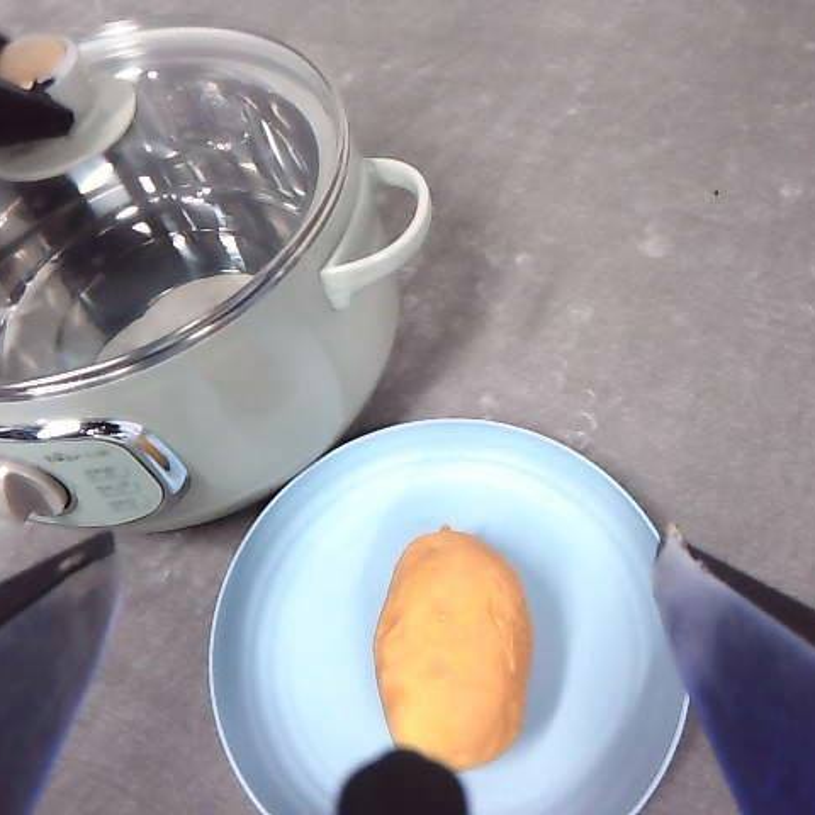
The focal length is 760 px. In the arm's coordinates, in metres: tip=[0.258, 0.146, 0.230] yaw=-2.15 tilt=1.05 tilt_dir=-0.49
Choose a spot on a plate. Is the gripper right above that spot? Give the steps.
Plate: at (292, 612)
Spot straight below the gripper: (459, 811)
Offset right in the picture ~ -0.073 m
Offset up in the picture ~ 0.082 m
Picture right, in the arm's axes = (cos(yaw), sin(yaw)) = (cos(-2.15), sin(-2.15)) = (-0.547, -0.837)
Picture up, in the arm's axes = (-sin(yaw), cos(yaw)) = (0.837, -0.547)
Move = offset right * picture right + offset up * picture up = -0.073 * (-0.547, -0.837) + 0.082 * (0.837, -0.547) = (0.109, 0.016) m
Target = tip + move = (0.258, 0.146) + (0.109, 0.016) = (0.367, 0.162) m
Distance to move = sqrt(0.109**2 + 0.016**2) = 0.110 m
Lined up (within 0.02 m)? 0.110 >= 0.02, so no
